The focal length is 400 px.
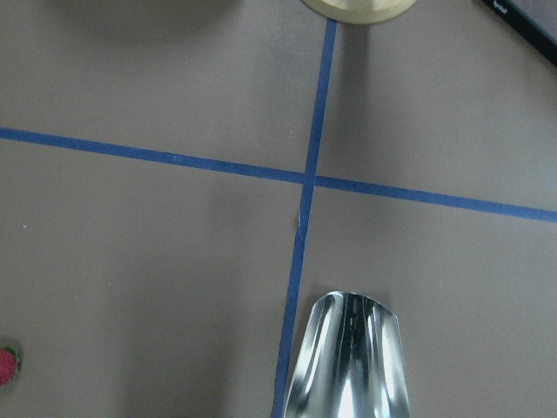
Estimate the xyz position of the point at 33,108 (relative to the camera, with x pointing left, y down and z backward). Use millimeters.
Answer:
(224, -91, -366)

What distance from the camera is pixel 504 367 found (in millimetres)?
348

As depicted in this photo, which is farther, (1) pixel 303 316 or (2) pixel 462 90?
(2) pixel 462 90

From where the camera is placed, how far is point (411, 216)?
36.3 cm

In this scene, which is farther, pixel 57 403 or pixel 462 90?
pixel 462 90

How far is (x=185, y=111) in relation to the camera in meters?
0.37

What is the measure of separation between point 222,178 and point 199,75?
0.10 meters

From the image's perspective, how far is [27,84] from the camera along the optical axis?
0.37 metres

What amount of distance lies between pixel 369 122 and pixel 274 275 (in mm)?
165

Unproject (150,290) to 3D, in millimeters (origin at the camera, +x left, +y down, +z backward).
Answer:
(111, 72, -348)

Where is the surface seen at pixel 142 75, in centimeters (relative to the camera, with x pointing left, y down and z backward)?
(12.7, -12.3, -37.3)

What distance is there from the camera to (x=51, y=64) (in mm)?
372

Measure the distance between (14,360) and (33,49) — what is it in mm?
277

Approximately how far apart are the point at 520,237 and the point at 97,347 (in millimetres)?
384

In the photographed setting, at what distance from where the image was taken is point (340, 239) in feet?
1.18

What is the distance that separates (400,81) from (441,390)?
0.915 ft

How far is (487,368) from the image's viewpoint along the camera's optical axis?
34.7cm

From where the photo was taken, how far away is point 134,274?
0.35 m

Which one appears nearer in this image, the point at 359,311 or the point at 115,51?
the point at 359,311

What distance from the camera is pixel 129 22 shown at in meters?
0.38

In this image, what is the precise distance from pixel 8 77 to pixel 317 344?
36.7 cm
